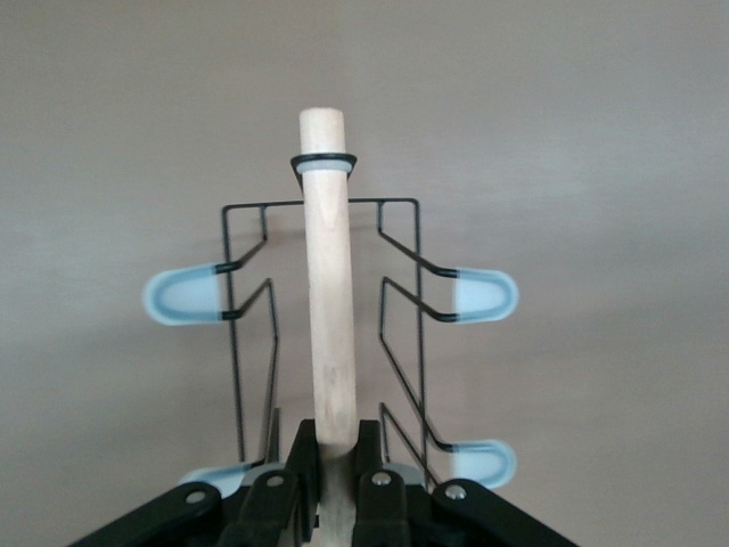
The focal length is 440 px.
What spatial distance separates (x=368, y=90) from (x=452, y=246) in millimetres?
163

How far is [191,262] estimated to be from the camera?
16.06 inches

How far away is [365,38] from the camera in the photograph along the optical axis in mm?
401

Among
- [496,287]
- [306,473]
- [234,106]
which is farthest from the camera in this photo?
[234,106]

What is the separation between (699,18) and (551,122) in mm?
167

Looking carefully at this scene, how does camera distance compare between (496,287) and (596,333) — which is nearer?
(496,287)

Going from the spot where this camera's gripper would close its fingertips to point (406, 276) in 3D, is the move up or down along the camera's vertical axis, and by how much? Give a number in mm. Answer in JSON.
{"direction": "up", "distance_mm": 64}

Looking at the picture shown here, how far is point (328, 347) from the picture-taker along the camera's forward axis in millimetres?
135

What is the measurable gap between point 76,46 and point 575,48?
455 millimetres

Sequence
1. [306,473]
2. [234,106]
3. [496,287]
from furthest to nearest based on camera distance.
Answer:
[234,106] → [496,287] → [306,473]

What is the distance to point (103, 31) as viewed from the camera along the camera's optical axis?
0.393m

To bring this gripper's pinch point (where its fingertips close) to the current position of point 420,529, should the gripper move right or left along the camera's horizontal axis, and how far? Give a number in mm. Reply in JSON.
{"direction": "right", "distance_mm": 23}

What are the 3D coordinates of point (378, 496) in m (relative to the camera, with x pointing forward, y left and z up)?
(0.109, -0.003, -0.054)

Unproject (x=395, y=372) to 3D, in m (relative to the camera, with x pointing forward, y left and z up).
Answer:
(0.421, -0.026, -0.089)

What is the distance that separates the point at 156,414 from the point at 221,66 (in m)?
0.328

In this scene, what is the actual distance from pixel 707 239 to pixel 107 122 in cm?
57.5

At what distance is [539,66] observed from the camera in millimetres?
408

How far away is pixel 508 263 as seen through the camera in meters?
0.418

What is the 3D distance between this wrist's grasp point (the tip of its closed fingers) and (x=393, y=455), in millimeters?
287

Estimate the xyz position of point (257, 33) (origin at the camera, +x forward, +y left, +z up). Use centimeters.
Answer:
(39.7, 10.0, 22.2)

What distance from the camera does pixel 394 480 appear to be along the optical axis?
117mm

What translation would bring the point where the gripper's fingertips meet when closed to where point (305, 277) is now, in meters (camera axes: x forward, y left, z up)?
(0.249, 0.048, 0.063)

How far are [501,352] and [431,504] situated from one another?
12.99 inches

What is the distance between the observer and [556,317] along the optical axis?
1.386 ft

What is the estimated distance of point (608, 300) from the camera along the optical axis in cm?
42.3

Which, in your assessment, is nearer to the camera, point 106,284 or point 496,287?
point 496,287
